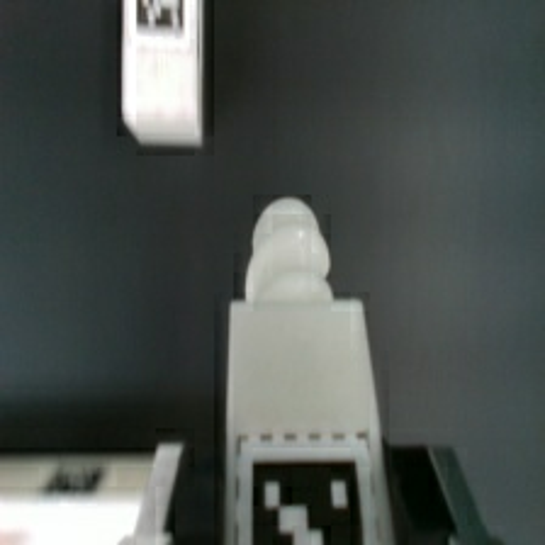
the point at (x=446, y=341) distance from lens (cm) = 20.8
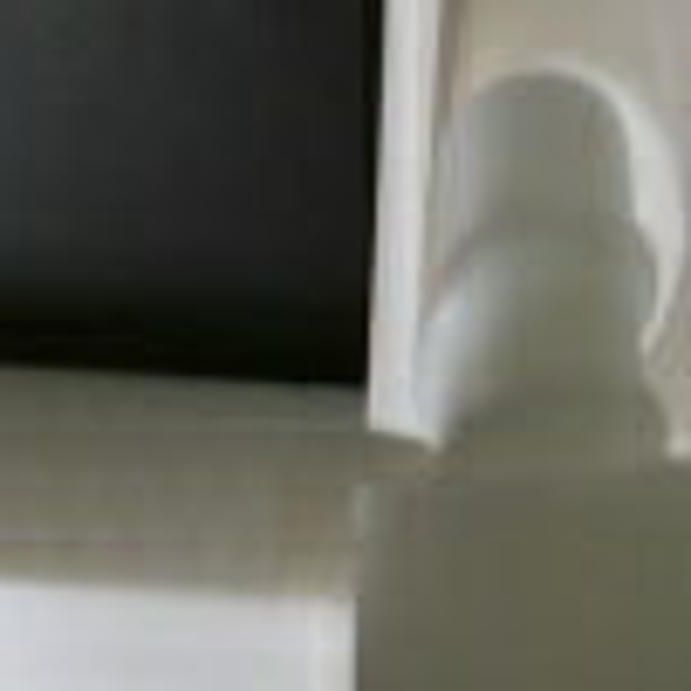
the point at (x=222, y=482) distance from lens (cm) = 19.5
